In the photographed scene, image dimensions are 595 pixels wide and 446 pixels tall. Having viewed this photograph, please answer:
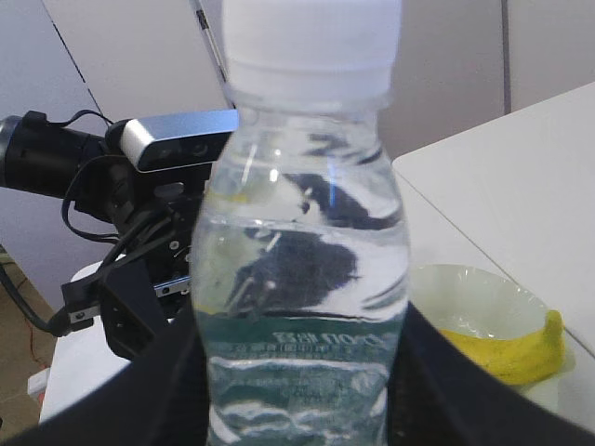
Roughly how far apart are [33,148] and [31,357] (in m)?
1.921

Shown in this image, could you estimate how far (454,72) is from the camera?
1372 mm

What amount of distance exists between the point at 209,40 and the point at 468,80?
771 millimetres

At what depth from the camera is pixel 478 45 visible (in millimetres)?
1336

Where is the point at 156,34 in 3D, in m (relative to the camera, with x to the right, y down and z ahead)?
(-0.371, -0.444, 1.193)

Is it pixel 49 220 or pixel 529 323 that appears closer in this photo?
pixel 529 323

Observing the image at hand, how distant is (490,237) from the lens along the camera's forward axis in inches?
24.85

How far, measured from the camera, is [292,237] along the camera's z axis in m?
0.080

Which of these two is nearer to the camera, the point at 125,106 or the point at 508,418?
the point at 508,418

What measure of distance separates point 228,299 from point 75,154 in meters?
0.295

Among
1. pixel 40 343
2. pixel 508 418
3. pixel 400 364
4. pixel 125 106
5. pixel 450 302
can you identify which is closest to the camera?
pixel 508 418

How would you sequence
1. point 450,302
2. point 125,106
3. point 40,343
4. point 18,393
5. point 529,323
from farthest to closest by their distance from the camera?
point 40,343 → point 18,393 → point 125,106 → point 450,302 → point 529,323

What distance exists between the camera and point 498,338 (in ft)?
1.583

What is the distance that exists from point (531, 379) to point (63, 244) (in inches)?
53.40

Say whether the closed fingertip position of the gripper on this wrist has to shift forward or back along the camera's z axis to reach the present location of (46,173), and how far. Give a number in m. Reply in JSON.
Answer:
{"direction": "forward", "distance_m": 0.206}

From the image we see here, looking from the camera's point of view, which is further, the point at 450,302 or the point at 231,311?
the point at 450,302

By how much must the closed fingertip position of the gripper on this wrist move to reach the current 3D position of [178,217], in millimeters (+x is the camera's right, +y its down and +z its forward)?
(-71, -18, 149)

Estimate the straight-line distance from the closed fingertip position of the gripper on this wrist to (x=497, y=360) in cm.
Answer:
38.9

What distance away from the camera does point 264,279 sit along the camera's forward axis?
0.079m

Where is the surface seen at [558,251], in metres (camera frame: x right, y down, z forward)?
(0.325, 0.057, 0.578)

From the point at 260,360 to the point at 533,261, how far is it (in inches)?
22.75

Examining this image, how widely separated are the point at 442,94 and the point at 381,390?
4.700ft

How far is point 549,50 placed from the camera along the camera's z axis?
1.206m

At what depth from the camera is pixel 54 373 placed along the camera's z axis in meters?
0.642

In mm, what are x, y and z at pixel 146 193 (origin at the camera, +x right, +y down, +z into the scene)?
(-95, -7, 283)

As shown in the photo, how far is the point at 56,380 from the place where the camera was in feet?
2.063

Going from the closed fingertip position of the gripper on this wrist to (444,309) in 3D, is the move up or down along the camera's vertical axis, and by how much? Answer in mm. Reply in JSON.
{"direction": "down", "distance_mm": 95}
